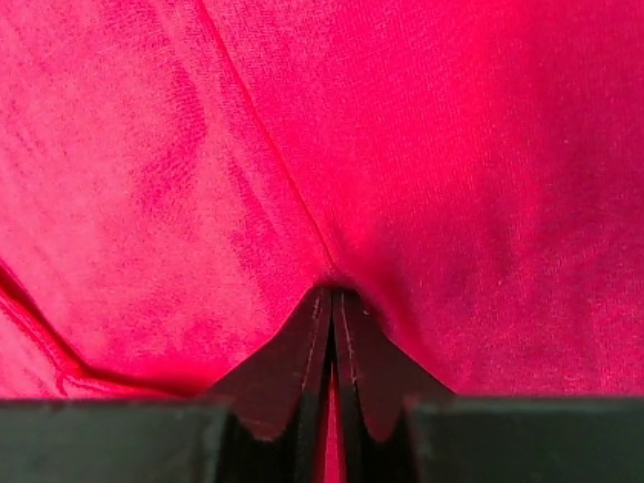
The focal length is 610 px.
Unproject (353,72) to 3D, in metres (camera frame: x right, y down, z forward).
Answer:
(0.005, -0.028, 0.099)

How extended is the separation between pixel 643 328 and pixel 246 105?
3.30 inches

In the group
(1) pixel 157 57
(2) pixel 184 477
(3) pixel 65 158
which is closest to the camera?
(2) pixel 184 477

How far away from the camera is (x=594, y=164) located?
96 millimetres

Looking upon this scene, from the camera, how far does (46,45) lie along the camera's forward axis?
0.118m

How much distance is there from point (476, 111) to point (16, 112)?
9.9 centimetres

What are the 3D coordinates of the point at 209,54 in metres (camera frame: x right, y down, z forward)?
(-0.020, -0.034, 0.107)

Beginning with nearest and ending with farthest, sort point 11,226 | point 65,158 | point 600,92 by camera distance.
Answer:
point 600,92 → point 65,158 → point 11,226

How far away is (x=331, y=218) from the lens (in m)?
0.118

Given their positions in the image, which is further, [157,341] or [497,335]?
[157,341]

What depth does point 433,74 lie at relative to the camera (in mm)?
96

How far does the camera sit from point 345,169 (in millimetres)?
110

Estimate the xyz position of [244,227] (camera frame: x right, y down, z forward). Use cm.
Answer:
(-1.6, -0.3, 12.9)

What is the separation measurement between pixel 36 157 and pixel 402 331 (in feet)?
0.303

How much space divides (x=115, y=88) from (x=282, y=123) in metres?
0.036

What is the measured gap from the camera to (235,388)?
0.281 feet

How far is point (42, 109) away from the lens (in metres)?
0.129

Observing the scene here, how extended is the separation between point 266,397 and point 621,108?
67 millimetres

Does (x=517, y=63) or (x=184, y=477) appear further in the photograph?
(x=517, y=63)

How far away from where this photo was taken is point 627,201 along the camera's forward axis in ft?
0.320

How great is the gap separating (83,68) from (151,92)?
1.5cm

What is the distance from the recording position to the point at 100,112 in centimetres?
12.4
